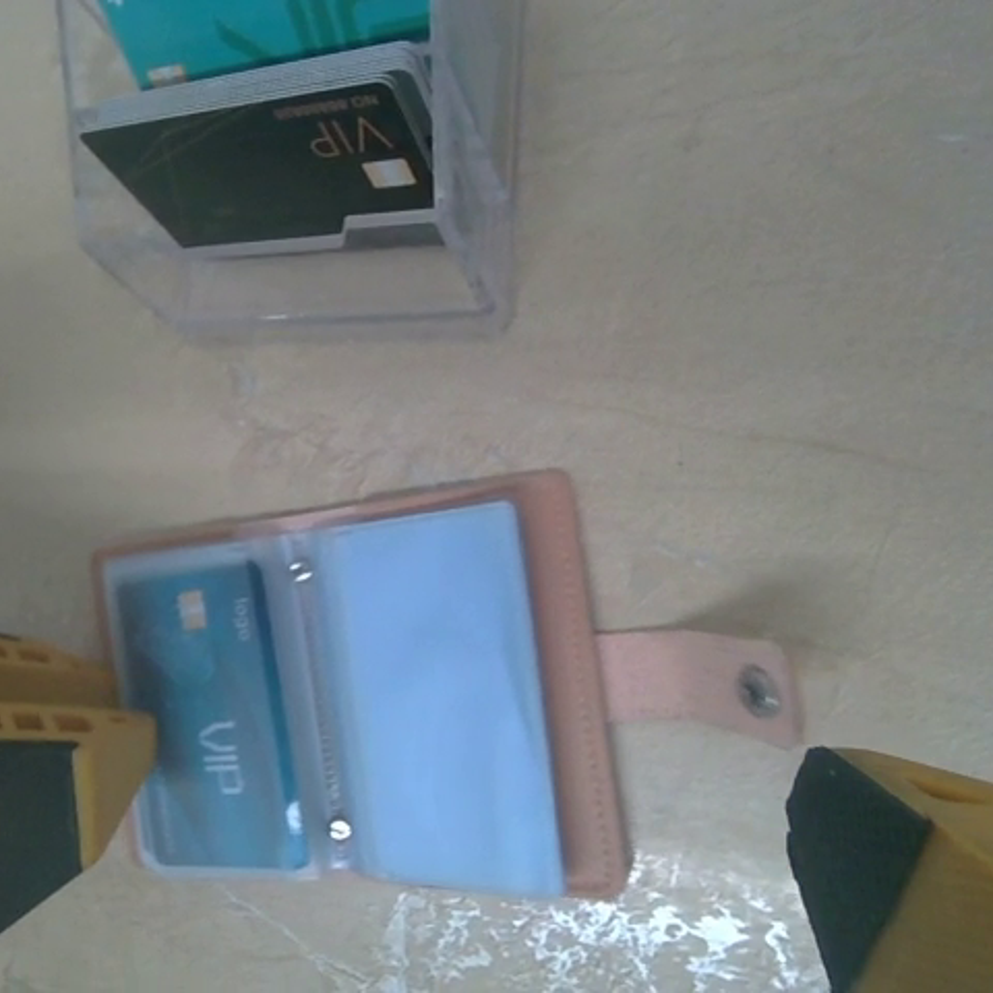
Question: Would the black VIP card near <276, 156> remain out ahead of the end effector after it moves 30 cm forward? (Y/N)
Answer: N.

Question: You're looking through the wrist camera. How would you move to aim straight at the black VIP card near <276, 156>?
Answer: The offset is 2.8 cm to the left and 5.7 cm up.

